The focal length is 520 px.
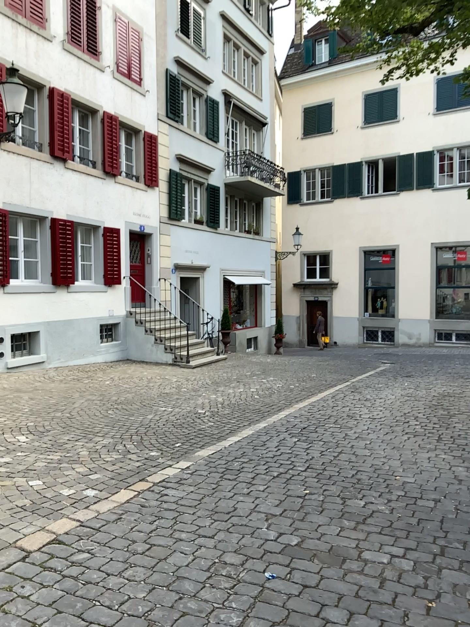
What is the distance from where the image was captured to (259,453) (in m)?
4.80

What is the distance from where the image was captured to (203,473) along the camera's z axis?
4262mm

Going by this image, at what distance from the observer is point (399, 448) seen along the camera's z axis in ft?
16.2

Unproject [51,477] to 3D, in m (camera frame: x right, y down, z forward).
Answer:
(-1.43, 1.28, 4.03)

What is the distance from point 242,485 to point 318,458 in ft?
3.16

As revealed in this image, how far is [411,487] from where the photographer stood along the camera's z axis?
3936 millimetres

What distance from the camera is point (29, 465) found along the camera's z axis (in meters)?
4.28

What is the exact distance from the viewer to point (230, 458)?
4656 mm

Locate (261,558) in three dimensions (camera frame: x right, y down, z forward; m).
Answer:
(0.14, 1.34, 2.84)

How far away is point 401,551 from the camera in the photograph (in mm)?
2928

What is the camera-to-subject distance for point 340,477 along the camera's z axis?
4148 mm

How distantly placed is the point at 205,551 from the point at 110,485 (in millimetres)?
1276

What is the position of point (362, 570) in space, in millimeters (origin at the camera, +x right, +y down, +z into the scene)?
(658, 1349, 2717)

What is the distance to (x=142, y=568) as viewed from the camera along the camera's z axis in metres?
2.74
